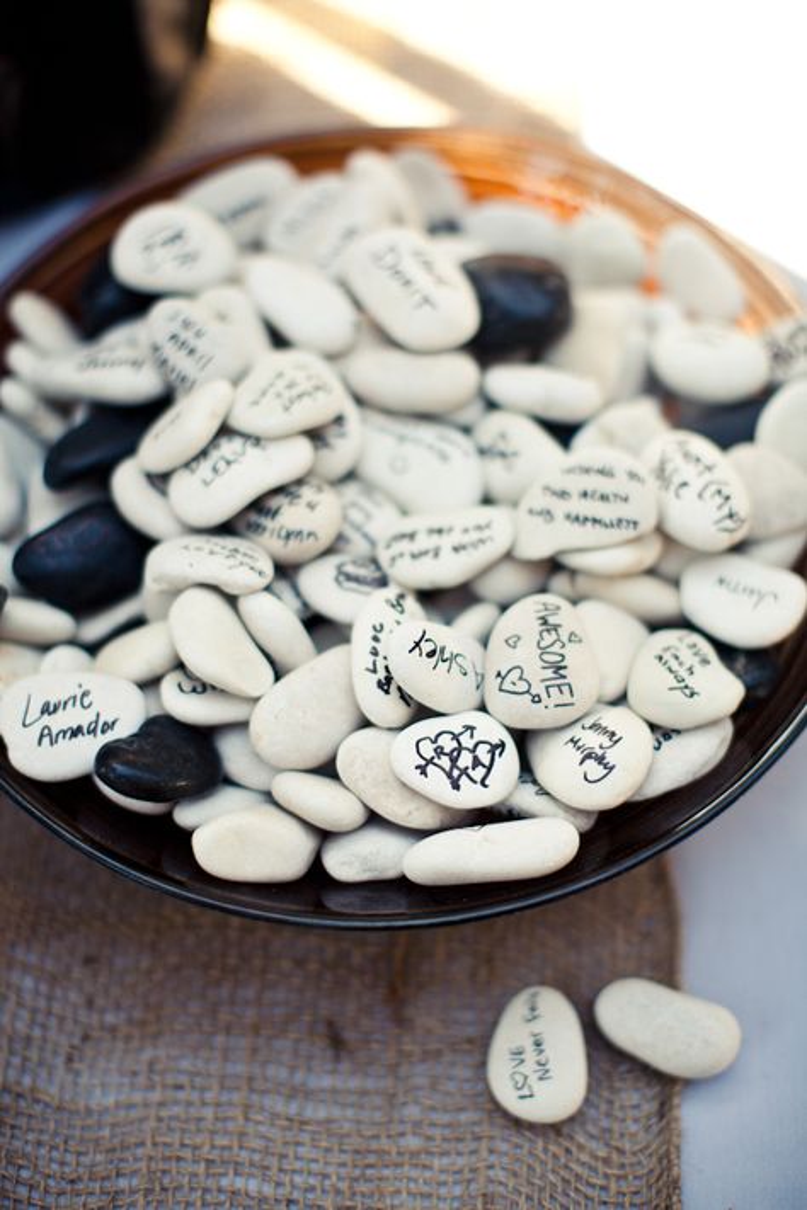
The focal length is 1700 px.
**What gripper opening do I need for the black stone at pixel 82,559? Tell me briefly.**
It's about 32 mm across.

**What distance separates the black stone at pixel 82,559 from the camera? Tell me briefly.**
Close to 548 mm.

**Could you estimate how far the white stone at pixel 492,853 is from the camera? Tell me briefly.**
Around 493 mm.

